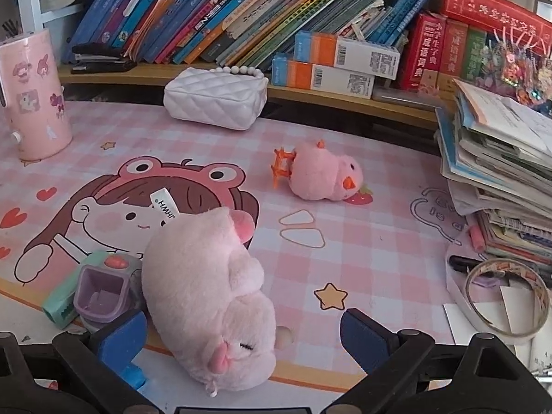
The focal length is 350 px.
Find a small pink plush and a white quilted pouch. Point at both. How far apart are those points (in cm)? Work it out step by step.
Small pink plush: at (201, 282), depth ~ 18.0 cm
White quilted pouch: at (227, 100), depth ~ 39.8 cm
Difference in the image plane ~ 18.6 cm
Depth difference = 39.8 - 18.0 = 21.8 cm
Straight-line distance = sqrt(difference in the image plane**2 + depth difference**2) = sqrt(18.6**2 + 21.8**2) = 28.7 cm
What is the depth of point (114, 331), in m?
0.107
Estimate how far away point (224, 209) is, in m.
0.199
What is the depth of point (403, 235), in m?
0.303
